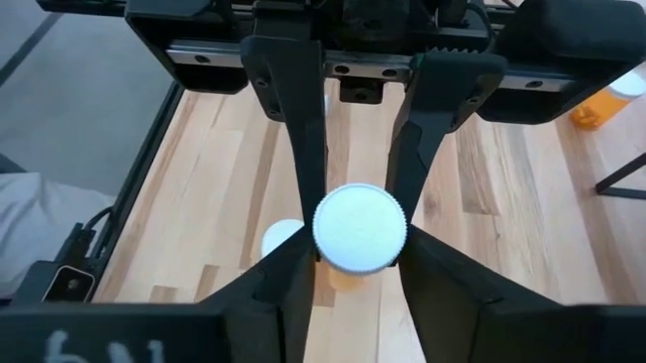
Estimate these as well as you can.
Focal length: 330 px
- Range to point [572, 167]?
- Depth: 389 mm.
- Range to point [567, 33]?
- Depth: 106 mm.
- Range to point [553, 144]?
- Depth: 405 mm.
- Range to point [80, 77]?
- Depth: 1617 mm.
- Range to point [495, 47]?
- Depth: 135 mm.
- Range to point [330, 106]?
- Depth: 434 mm.
